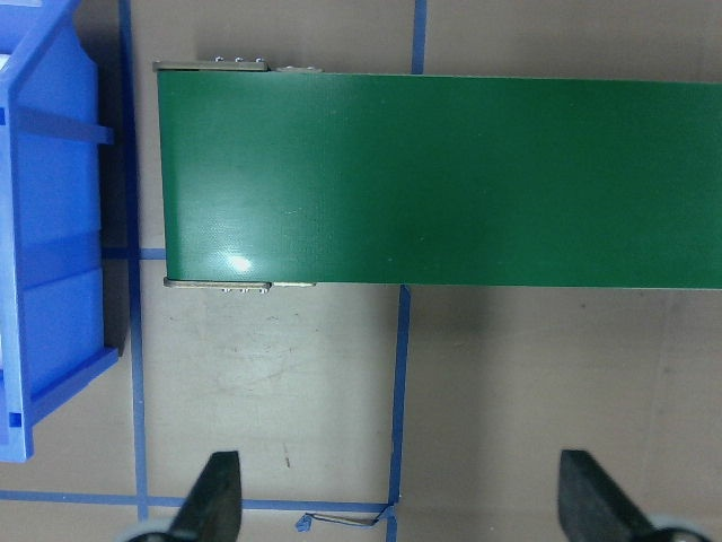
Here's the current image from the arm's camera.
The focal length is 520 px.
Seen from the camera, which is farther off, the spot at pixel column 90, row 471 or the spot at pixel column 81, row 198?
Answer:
spot at pixel column 90, row 471
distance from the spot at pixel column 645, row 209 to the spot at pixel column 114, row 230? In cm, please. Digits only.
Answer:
43.0
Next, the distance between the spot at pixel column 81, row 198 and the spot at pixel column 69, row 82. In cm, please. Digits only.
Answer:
8.6
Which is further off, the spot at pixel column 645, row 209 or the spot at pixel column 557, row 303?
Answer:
spot at pixel column 557, row 303
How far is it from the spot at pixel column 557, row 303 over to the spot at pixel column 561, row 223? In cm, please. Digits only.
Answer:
10.7
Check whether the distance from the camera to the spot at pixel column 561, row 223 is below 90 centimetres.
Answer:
Yes
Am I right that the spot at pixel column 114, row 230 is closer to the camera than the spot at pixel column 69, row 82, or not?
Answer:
No
